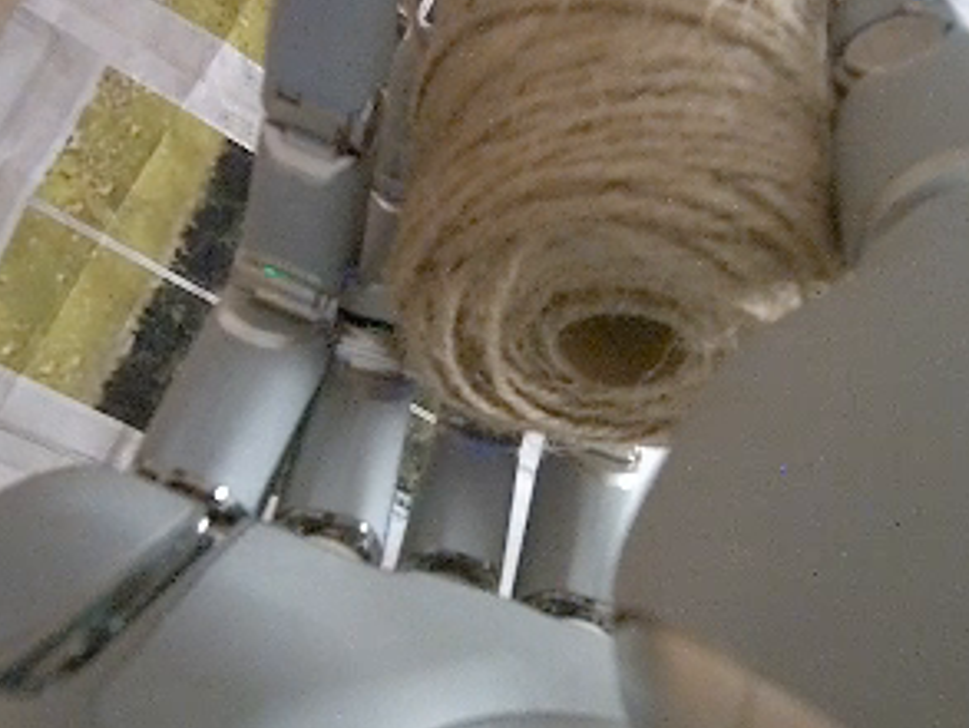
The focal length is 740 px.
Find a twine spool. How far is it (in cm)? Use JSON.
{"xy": [616, 223], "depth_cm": 8.1}
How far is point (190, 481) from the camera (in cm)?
9.0
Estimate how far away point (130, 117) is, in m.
0.39
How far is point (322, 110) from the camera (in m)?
0.10
